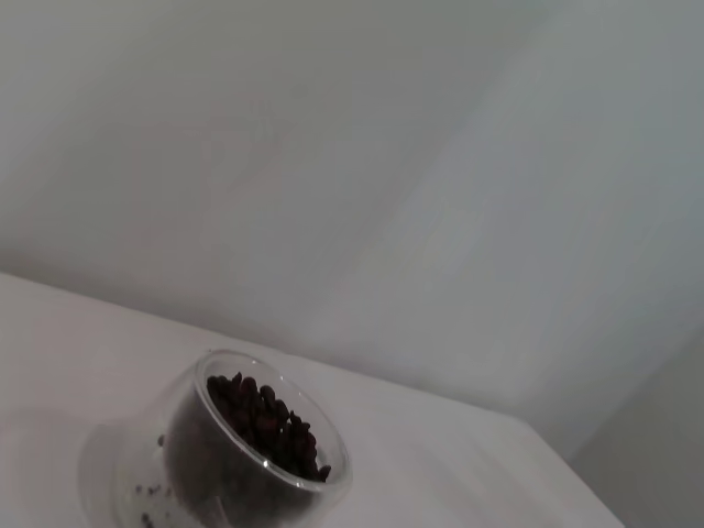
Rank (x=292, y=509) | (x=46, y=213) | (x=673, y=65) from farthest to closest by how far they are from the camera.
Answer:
(x=673, y=65)
(x=46, y=213)
(x=292, y=509)

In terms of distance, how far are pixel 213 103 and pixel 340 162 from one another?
11.7 centimetres

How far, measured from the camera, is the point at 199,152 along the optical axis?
439 millimetres

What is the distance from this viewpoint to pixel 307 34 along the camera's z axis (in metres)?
0.430

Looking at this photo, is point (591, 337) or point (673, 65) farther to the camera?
point (591, 337)

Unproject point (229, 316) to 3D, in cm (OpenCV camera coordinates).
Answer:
(-9.3, 4.0, 54.4)

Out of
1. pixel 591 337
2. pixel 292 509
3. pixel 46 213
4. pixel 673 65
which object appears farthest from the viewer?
pixel 591 337

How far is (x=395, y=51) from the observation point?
473mm

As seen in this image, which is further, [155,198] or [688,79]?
[688,79]

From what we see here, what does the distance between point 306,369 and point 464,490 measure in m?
0.180

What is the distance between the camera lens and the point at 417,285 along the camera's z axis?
649 mm

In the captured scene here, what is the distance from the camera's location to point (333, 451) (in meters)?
0.329

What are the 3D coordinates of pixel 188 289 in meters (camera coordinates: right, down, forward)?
(-0.117, 0.017, 0.504)

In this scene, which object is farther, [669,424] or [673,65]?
[669,424]

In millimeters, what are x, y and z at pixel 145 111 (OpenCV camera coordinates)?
(-119, -93, 404)

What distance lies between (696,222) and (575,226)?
23.0cm

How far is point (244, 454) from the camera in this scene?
0.268 metres

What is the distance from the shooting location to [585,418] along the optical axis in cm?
103.4

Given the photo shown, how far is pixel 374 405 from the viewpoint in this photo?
2.058 feet

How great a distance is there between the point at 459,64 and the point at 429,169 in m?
0.091

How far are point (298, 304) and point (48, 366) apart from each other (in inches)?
9.93

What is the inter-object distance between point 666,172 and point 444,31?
376 mm

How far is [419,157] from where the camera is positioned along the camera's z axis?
0.548 meters
